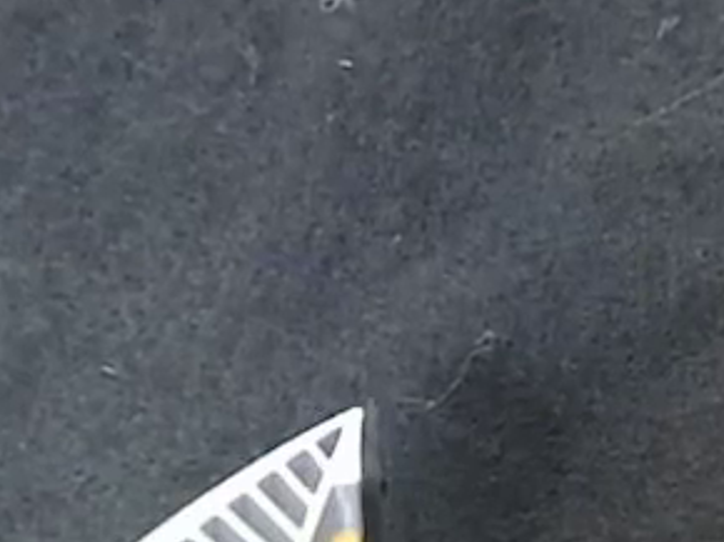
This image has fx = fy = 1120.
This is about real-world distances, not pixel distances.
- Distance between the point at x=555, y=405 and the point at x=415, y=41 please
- 1.9 in
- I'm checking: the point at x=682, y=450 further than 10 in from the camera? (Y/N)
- N
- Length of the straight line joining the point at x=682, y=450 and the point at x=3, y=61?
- 3.9 in
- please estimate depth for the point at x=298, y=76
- 5.6 in
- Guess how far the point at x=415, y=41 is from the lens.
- 5.5 in
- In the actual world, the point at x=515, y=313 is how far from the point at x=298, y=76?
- 1.6 in
